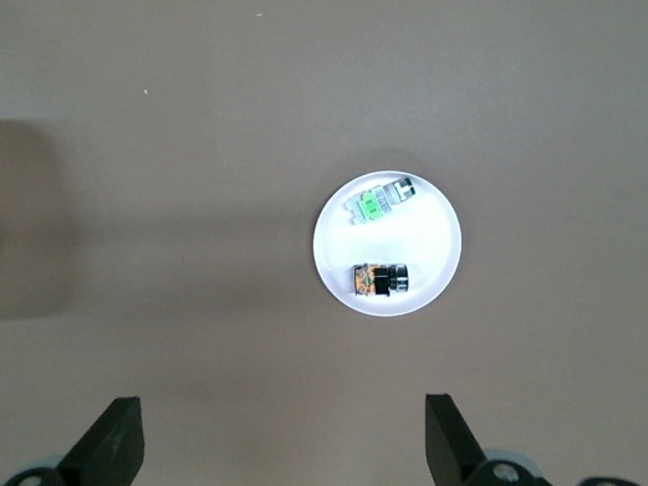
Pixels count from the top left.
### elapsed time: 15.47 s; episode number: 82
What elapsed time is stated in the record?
The stated elapsed time is 15.47 s.

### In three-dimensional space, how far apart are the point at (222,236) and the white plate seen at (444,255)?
Somewhere around 28.6 centimetres.

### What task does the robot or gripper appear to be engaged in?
Possibly picking or placing small objects

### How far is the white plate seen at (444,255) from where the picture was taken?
It's roughly 61.8 centimetres from the lens.

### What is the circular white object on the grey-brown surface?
It is a white plate.

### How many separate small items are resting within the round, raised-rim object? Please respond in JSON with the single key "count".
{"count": 2}

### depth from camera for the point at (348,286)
I'd say 62.4 centimetres.

